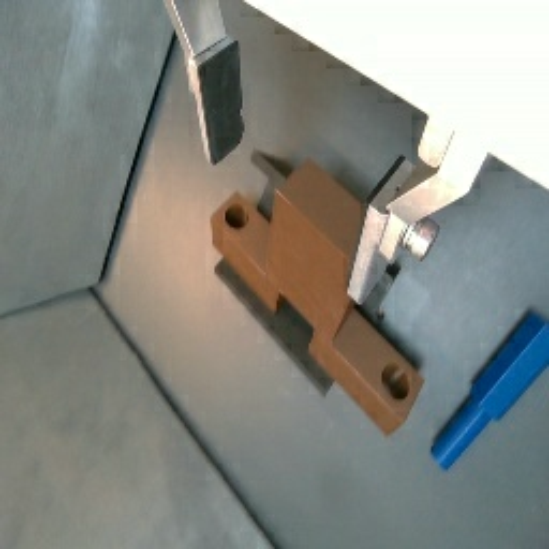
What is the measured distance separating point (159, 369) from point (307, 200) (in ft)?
0.87

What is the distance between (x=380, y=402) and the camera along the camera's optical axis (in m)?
0.22

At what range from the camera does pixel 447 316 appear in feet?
0.79

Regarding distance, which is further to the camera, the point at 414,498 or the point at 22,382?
the point at 22,382

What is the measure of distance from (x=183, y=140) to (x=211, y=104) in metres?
0.20

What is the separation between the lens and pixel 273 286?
24.9 cm

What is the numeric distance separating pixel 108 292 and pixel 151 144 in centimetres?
15.0

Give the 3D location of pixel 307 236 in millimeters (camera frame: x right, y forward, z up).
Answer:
(22, 190, 16)

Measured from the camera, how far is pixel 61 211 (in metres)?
0.36

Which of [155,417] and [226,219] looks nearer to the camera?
[226,219]

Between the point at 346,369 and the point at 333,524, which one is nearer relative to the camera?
the point at 346,369

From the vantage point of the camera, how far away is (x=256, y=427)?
1.072 feet

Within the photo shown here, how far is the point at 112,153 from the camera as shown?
34.8 cm

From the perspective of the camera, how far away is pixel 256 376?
0.32m

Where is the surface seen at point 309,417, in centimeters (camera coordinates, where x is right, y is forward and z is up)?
(3.7, 29.9, -9.6)

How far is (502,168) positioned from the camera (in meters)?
0.22

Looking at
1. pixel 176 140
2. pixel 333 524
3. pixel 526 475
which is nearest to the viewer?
pixel 526 475

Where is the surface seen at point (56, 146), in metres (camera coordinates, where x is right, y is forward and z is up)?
(-0.214, 0.336, 0.097)

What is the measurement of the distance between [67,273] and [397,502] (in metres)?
0.39

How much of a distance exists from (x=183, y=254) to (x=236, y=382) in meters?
0.11

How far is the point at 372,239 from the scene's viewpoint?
4.29 inches

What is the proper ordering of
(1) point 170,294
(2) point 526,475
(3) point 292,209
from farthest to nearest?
(1) point 170,294
(2) point 526,475
(3) point 292,209

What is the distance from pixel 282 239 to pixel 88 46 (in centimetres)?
24.6
